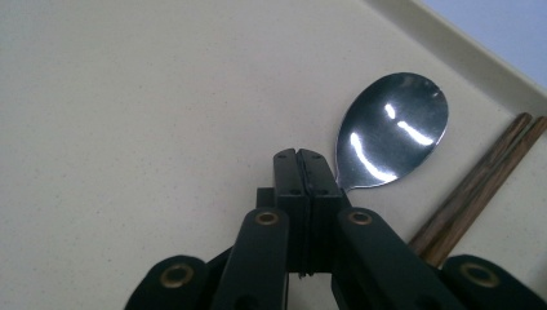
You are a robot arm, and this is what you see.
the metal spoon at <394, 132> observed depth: 4.5 inches
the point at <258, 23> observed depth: 5.8 inches
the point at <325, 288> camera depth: 3.4 inches
